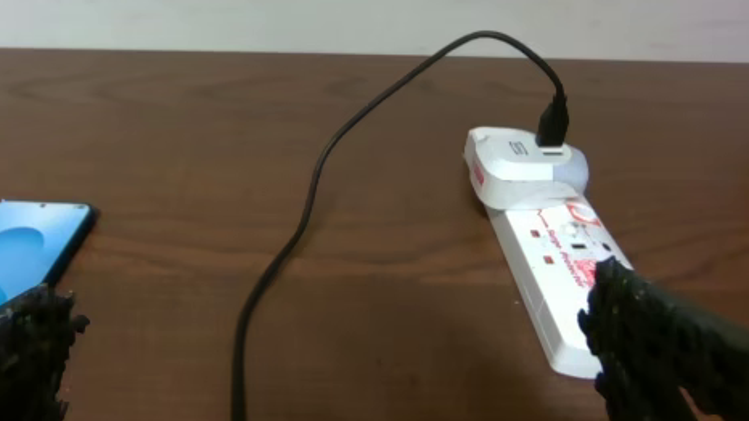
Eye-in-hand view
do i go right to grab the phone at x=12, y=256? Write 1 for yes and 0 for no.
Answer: 0
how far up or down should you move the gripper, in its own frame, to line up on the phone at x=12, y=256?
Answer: 5.2 inches down
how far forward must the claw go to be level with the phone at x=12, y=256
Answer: 7.5 inches
